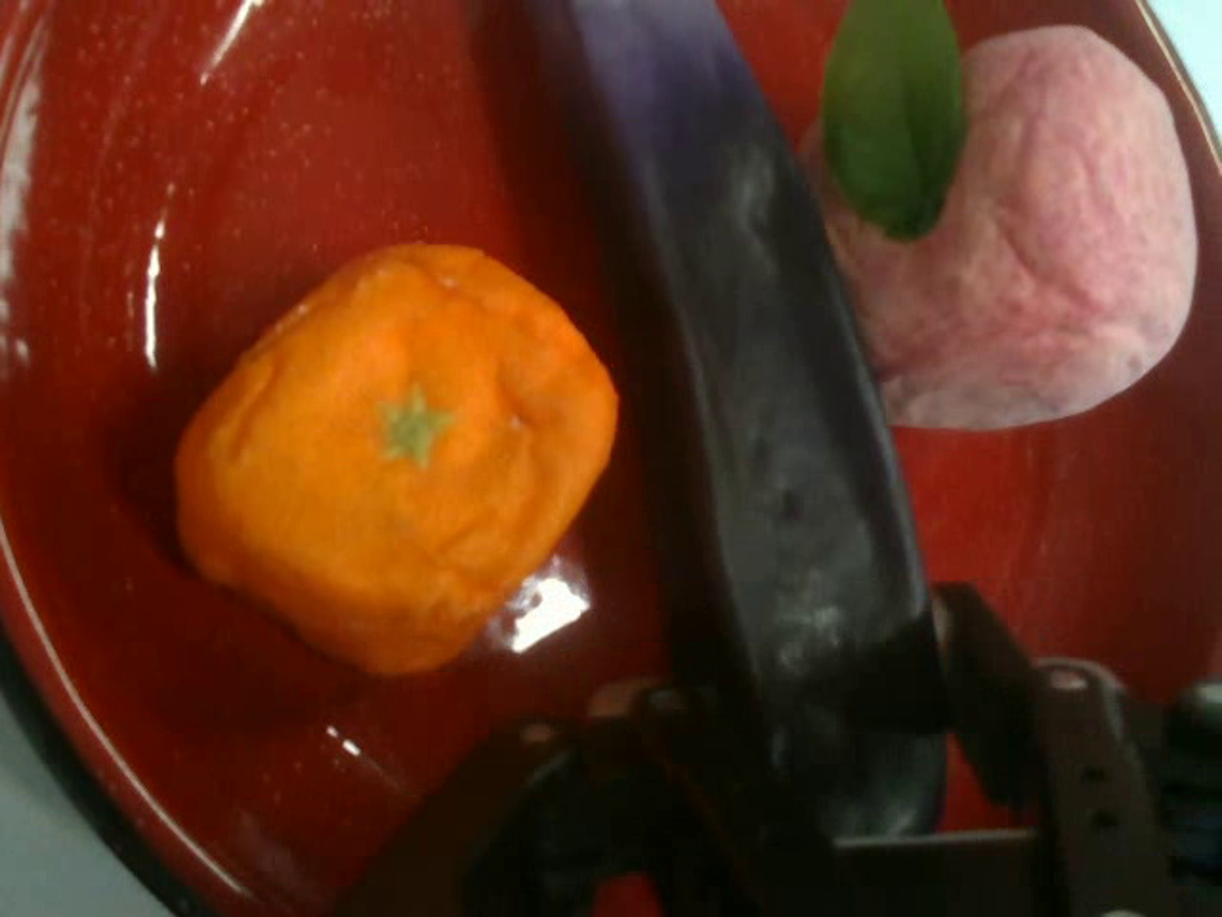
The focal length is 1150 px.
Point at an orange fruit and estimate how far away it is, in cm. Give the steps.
Position in the image: (405, 447)
Endpoints: (271, 608), (533, 287)
Size in the image = sqrt((533 - 271)^2 + (608 - 287)^2) = 414 px
Real size ≈ 5.7 cm
Distance from the camera = focal length * real size / size in the image = 1150 * 5.7 / 414 = 15.8 cm
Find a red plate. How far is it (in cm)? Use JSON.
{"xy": [205, 153], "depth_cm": 19.1}
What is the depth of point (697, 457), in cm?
16.6
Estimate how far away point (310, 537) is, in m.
0.15
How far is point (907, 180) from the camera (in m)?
0.20
